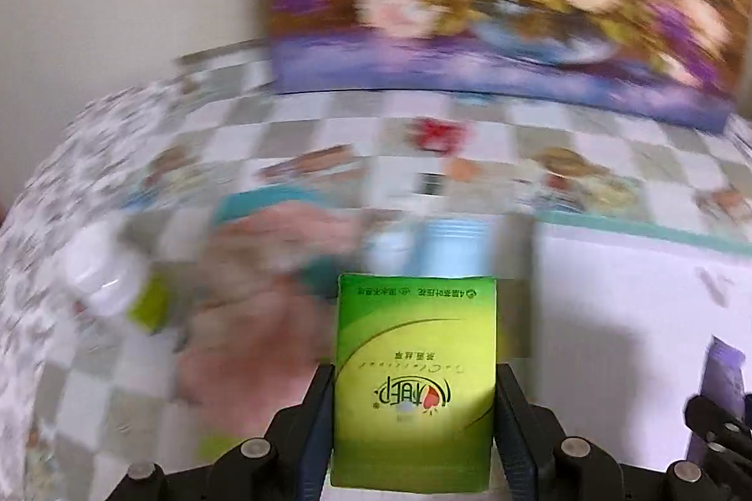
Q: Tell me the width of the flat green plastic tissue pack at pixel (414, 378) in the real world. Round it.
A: 4 cm or so.
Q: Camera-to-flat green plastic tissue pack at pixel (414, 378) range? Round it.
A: That's 10 cm.
